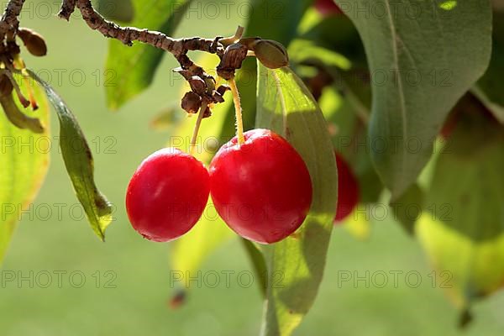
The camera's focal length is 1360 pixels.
Guess how far the red cherry at (260, 186) is from the lens. Reply in plain English. Answer: The red cherry at (260, 186) is at a depth of 197 mm.
What is the distance between the camera and the green leaf at (79, 163)? Reply in plain English. Answer: The image puts the green leaf at (79, 163) at a depth of 202 mm.
What is the distance between the camera and the fruit stem at (238, 112)? Reply in plain English. Answer: Measured from the camera, the fruit stem at (238, 112) is 203 mm away.
What's the camera's distance to pixel (288, 276)? Reply in plain English. Answer: Pixel (288, 276) lies at roughly 214 mm from the camera.
Work out how far the red cherry at (260, 186) is from the fruit stem at (238, 112). Reply in plain English. Answer: A straight line from the red cherry at (260, 186) to the fruit stem at (238, 112) would be 13 mm long.
I'm checking: pixel (500, 88) further than 100 mm from the camera? True or false? Answer: true
Give me the range from the camera to pixel (12, 112). Reply in plain English. Answer: The camera is separated from pixel (12, 112) by 222 mm.
Depth of pixel (388, 159) from the viewer? Reply in plain English. Answer: The camera is separated from pixel (388, 159) by 215 mm.
